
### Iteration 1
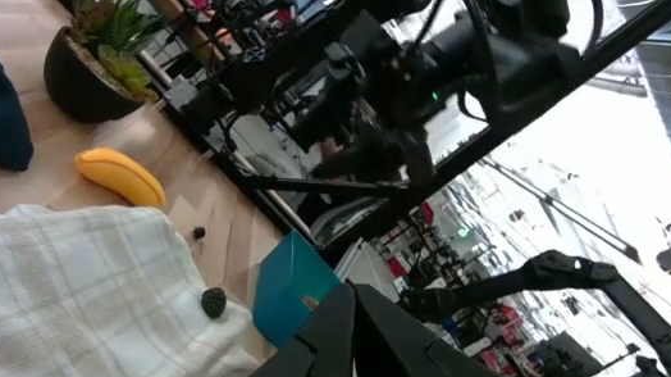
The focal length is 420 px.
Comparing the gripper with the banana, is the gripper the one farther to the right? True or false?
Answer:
True

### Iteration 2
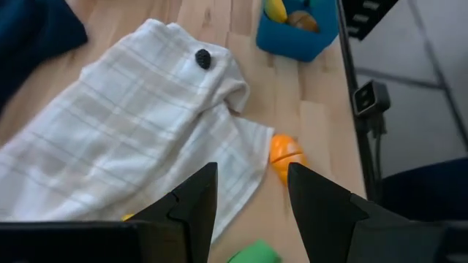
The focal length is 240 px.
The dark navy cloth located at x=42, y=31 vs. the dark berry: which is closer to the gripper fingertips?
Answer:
dark berry
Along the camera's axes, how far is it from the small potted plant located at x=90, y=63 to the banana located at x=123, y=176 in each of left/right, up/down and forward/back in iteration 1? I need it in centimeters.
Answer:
4.2 right, 11.7 down, 1.5 back

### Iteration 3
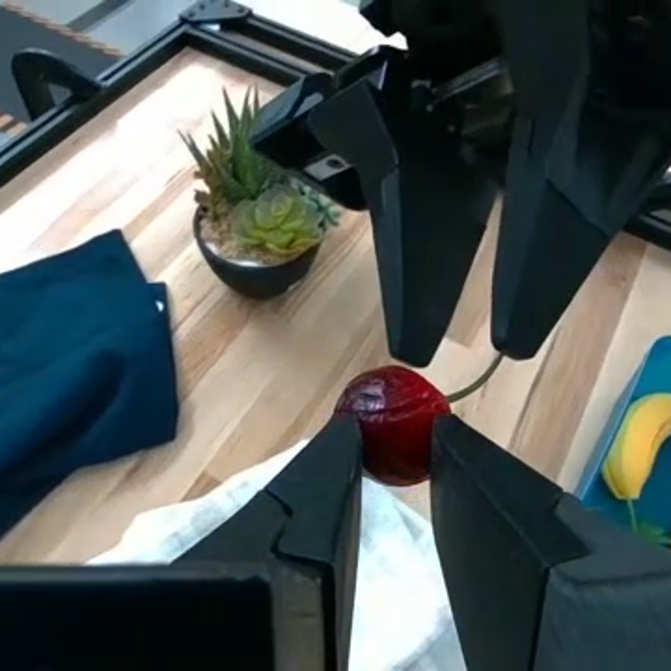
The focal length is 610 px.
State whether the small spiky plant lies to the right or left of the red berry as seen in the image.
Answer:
left
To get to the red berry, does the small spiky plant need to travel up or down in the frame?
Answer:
down
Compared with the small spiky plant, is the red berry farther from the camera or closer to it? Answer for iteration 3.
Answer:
closer
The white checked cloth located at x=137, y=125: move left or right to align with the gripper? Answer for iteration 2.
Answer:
right
